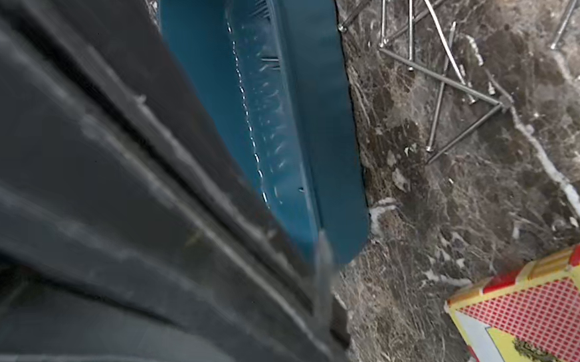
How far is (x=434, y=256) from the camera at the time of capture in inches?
11.97

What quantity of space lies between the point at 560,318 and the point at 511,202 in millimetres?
60

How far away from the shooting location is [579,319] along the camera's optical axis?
21.5cm

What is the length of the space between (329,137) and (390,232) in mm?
86

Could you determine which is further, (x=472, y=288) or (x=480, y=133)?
(x=472, y=288)

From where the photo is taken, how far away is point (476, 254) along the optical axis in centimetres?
27.5

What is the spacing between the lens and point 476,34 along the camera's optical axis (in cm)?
22.7

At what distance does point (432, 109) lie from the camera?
0.871ft

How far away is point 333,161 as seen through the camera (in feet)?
0.993

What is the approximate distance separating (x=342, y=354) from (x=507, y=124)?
19.4 centimetres

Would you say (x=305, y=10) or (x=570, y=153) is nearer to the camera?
(x=570, y=153)

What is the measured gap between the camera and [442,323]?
1.047 feet

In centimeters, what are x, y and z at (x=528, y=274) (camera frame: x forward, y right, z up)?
(23.3, 12.8, -4.6)

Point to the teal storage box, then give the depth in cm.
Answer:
[287, 84], 26.1 cm

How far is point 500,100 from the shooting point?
8.97 inches

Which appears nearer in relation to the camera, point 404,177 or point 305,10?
point 305,10

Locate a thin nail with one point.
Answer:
(321, 262)

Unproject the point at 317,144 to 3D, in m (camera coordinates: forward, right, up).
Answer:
(0.290, 0.019, 0.023)

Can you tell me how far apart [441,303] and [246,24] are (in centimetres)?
26.3
